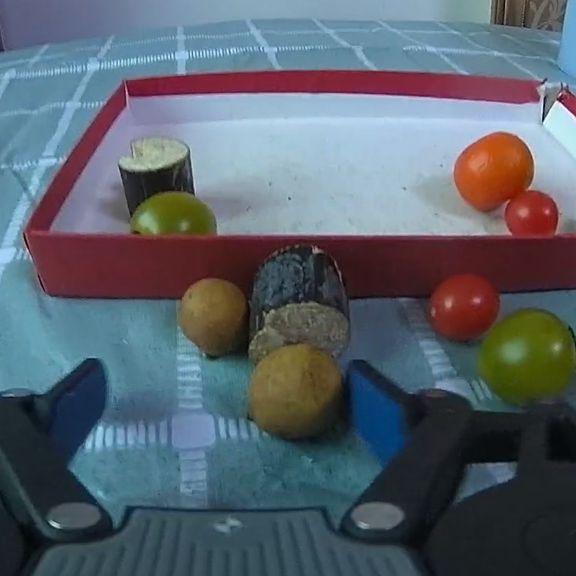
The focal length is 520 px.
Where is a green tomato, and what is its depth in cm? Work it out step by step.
Position in the image: (171, 213)
Endpoints: (132, 213), (213, 213)
Apparent span = 213 − 132 = 81 px
Real span ≈ 3.3 cm
Depth = focal length × real span / apparent span = 520 × 3.3 / 81 = 21.2 cm
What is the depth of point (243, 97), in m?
0.341
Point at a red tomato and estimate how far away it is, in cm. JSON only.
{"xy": [463, 305], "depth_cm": 17.0}
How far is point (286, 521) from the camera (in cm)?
6.0
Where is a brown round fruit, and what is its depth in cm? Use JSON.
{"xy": [295, 392], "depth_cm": 14.4}
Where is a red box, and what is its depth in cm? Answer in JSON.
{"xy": [367, 260], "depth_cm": 18.5}
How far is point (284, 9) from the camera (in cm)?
107.8
